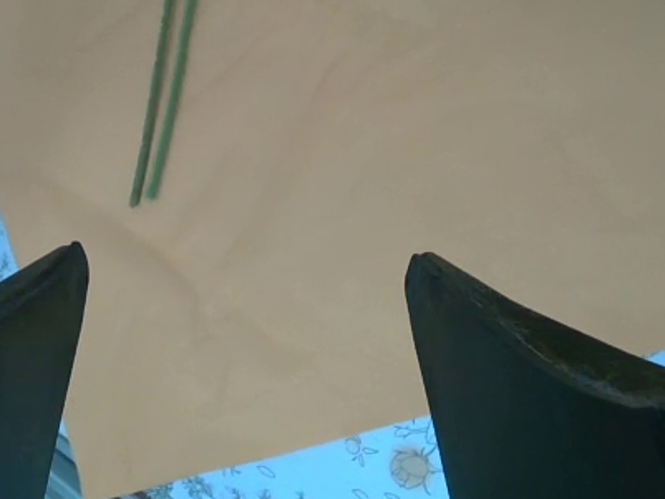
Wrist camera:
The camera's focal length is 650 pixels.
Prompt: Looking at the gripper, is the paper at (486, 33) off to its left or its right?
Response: right

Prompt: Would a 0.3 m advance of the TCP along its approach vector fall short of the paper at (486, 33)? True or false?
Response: false

